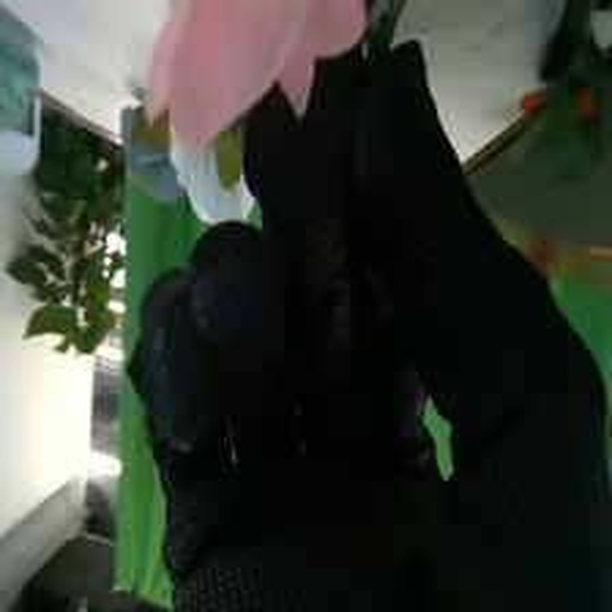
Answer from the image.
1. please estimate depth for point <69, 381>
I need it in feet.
9.7 ft
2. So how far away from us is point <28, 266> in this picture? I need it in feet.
7.7 ft
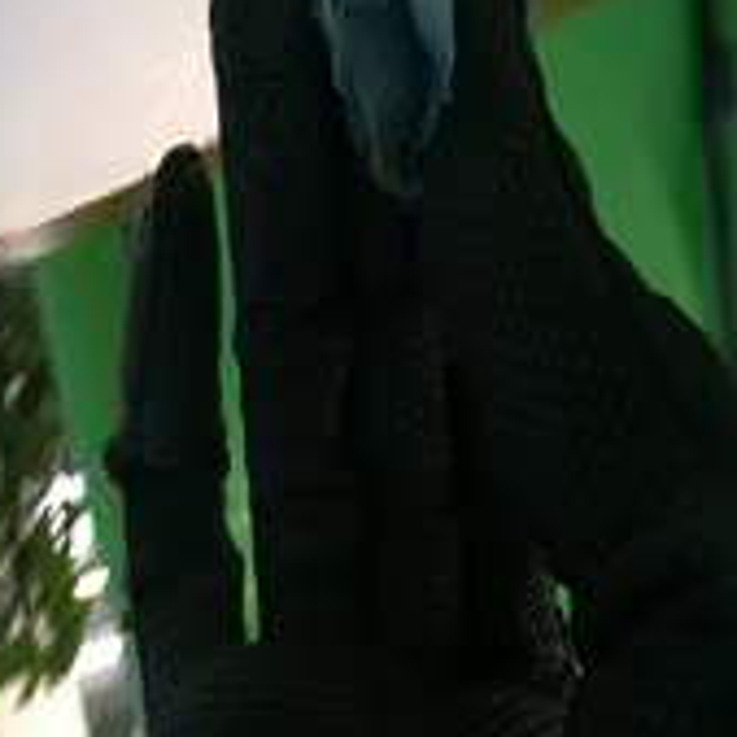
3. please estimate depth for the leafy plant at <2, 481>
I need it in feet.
8.0 ft
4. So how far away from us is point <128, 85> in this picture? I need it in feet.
0.7 ft
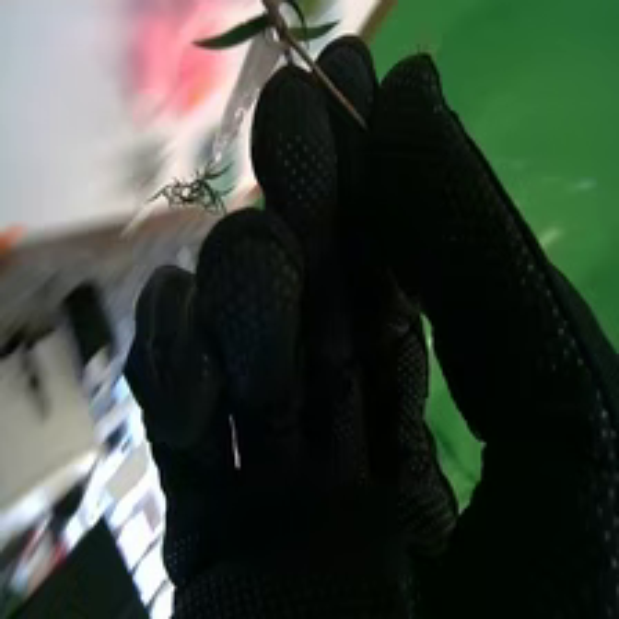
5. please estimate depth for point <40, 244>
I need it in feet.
0.8 ft
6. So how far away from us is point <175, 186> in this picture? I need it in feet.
1.0 ft
